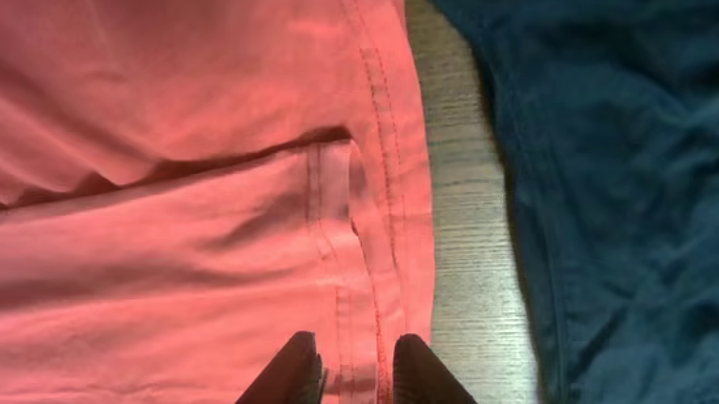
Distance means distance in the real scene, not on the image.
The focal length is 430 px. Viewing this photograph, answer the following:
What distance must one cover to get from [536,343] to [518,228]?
0.068 metres

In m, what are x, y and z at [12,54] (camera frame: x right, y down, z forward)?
(-0.145, -0.062, 0.173)

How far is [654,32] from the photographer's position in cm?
13.9

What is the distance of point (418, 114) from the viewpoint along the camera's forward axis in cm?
17.0

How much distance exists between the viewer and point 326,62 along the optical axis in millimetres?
164

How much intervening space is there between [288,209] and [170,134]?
60 mm

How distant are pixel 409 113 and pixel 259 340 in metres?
0.139

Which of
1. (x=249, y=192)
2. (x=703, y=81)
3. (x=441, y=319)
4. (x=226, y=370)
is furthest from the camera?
(x=226, y=370)

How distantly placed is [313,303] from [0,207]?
15.7cm

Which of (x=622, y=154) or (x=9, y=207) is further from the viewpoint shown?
(x=9, y=207)

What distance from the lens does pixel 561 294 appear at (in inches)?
6.77

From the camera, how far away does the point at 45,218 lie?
196 millimetres

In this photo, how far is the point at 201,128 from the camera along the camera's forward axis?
0.178m

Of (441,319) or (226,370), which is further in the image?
(226,370)

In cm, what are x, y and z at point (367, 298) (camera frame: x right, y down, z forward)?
(0.4, 4.5, 19.9)

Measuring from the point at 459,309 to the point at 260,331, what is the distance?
0.101 meters

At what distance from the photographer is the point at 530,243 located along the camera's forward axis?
174mm

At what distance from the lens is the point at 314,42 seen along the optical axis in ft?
0.527

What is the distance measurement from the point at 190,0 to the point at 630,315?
206 mm

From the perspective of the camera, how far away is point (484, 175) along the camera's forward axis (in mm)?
178

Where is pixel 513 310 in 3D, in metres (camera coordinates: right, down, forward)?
(0.073, 0.051, 0.202)

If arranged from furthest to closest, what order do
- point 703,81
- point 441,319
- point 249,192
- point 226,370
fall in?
point 226,370, point 441,319, point 249,192, point 703,81

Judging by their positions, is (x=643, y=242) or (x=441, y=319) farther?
(x=441, y=319)
